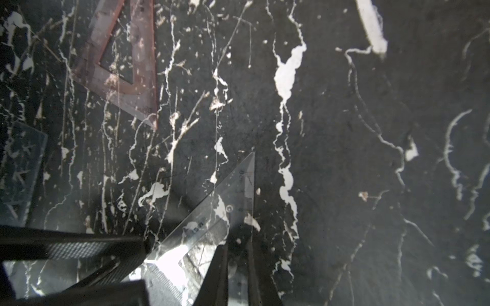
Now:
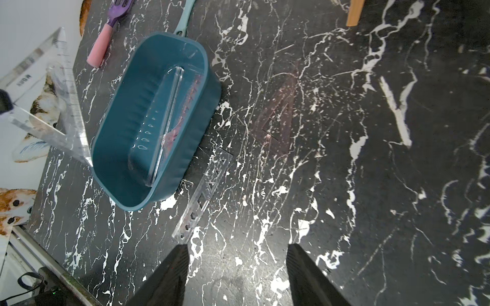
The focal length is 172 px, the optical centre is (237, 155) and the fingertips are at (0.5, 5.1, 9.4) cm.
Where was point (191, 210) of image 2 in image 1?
out of view
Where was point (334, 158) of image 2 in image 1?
[248, 104]
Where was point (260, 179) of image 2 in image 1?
[112, 177]
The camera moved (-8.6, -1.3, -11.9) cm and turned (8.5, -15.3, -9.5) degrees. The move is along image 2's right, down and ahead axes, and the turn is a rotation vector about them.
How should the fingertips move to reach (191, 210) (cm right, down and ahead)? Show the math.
Match in image 1: out of view, so can't triangulate
Depth by eye ~ 28.1 cm
Right of the camera ~ -7.6 cm
Down from the camera ~ 8.5 cm
From the fingertips = (right, down, depth) - fingertips = (-7.6, 8.5, 28.1) - (0.5, 5.1, 9.4) = (-8.1, 3.4, 18.7) cm
If I closed now, would that point be between the fingertips? no
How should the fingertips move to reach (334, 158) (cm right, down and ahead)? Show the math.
Match in image 1: (248, 104)
Lens distortion: small
Corrected for the turn = (248, 104) rotated by (-8.5, 15.3, 9.5) degrees = (301, 135)
Parallax in x = 301 - 334 = -33 px
Pixels from centre = 301 - 237 = 64 px
Depth = (focal length * move right - pixels from centre * move ahead) / parallax = (172 * (-8.6) - 64 * (-11.9)) / (-33) = (-1479.2 - (-761.6)) / (-33) = -717.6 / (-33) = 21.7 cm
Right of the camera = (x - centre x) * depth / focal length = (334 - 237) * 21.7 / 172 = 12.2 cm
Down from the camera = (y - centre y) * depth / focal length = (158 - 155) * 21.7 / 172 = 0.4 cm
From the fingertips = (right, down, depth) - fingertips = (12.2, 0.4, 21.7) - (0.5, 5.1, 9.4) = (11.7, -4.7, 12.3) cm
If I closed now, would that point be between the fingertips? no
